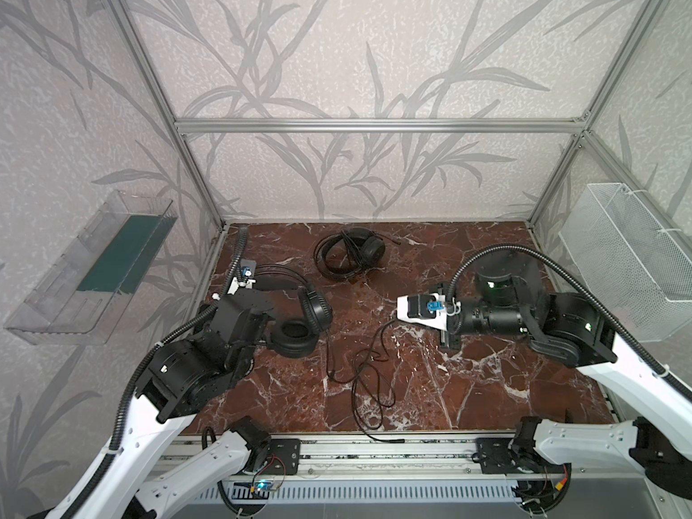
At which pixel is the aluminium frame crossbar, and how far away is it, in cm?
(543, 126), 95.8 cm
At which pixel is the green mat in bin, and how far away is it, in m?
(120, 268), 0.631 m
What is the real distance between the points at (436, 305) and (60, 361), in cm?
71.5
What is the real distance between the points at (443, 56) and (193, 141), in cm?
76.2
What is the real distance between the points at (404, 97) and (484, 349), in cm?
74.2
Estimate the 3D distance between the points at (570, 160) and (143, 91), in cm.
124.3
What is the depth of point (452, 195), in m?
1.203
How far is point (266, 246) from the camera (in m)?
1.155
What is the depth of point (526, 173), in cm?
113.3
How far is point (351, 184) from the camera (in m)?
1.158
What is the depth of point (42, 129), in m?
0.589
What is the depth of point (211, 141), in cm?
101.8
